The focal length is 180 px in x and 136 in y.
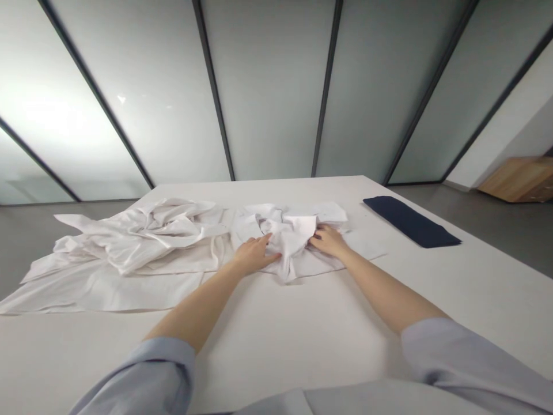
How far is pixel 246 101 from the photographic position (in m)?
1.607

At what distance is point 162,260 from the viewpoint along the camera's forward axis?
45.7cm

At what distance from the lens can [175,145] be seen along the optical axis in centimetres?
180.5

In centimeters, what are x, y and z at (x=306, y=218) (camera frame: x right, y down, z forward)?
(8.9, 4.6, 54.8)

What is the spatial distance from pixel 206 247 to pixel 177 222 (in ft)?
0.413

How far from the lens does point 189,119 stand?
166.7 centimetres

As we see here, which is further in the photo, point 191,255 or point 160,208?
point 160,208

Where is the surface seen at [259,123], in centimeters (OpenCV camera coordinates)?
(-16.8, -109.3, 176.2)

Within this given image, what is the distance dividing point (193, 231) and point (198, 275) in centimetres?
16.0

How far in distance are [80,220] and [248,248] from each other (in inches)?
20.64

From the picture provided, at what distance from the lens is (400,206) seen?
2.285 ft

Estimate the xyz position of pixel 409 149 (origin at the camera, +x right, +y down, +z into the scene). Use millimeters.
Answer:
(1557, -903, 2186)

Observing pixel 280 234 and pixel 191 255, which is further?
pixel 280 234

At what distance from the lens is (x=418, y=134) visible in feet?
6.651

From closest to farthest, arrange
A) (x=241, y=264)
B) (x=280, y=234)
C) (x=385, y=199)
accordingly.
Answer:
(x=241, y=264), (x=280, y=234), (x=385, y=199)

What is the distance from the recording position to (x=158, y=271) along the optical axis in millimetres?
427

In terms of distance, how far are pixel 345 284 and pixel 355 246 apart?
15.5 centimetres

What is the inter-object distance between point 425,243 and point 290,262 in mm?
416

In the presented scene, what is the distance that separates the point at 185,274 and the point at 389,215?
27.43 inches

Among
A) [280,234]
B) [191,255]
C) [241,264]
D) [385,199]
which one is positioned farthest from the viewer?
[385,199]

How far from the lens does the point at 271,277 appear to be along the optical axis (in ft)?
1.370

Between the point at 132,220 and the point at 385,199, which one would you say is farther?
the point at 385,199

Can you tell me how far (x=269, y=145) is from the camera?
1958mm
